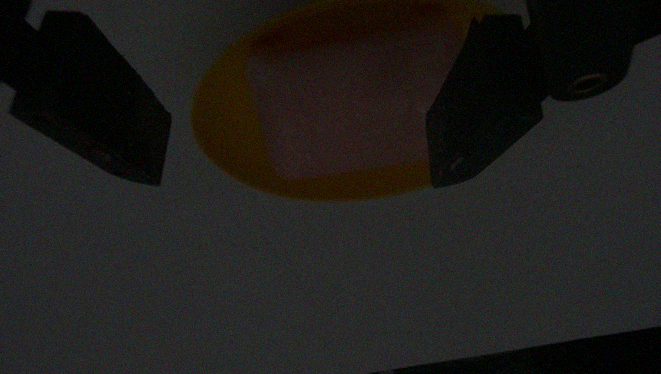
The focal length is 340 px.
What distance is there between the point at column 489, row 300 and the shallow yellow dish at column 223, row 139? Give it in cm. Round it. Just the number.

23

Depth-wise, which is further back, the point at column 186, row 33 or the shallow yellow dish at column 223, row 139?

point at column 186, row 33

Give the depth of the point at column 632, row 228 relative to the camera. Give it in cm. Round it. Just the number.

22

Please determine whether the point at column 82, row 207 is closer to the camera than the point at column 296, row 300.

yes

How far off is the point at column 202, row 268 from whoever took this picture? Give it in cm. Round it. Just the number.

24

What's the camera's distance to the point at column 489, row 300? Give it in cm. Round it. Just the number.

26

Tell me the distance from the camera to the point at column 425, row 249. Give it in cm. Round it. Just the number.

23

